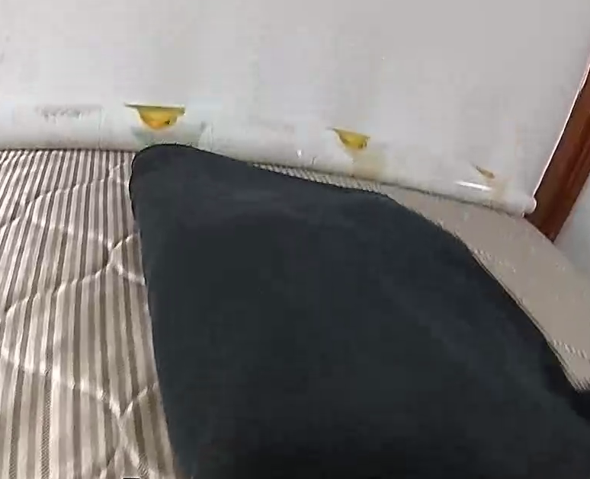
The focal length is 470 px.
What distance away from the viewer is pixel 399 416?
161mm

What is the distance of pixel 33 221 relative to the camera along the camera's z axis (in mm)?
339

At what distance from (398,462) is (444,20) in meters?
0.616

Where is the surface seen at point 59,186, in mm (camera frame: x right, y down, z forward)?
(-209, -58, 392)

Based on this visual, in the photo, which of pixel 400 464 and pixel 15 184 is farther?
pixel 15 184

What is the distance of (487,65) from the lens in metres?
0.644

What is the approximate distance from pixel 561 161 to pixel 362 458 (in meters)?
0.812

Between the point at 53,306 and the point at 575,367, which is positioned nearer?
the point at 53,306

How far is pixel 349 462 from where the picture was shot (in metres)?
0.140

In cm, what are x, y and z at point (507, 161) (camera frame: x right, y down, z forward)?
(36.2, -15.3, 75.2)

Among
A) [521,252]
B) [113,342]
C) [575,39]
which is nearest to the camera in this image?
[113,342]

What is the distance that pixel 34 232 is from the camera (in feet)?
1.058

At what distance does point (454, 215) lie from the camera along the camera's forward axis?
2.008ft

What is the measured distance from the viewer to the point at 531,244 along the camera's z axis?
0.644 metres

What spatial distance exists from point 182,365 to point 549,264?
0.581 m

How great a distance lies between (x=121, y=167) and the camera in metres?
0.457

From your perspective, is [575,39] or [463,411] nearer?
[463,411]

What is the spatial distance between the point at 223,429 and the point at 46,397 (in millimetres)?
120

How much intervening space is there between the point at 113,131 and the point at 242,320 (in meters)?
0.362

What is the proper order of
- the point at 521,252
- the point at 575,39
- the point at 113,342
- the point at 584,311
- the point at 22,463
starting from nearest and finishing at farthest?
the point at 22,463 < the point at 113,342 < the point at 584,311 < the point at 521,252 < the point at 575,39

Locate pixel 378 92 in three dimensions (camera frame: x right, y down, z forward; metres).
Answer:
(0.114, -0.206, 0.618)

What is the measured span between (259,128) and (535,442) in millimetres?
456

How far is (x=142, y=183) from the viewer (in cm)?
35.1
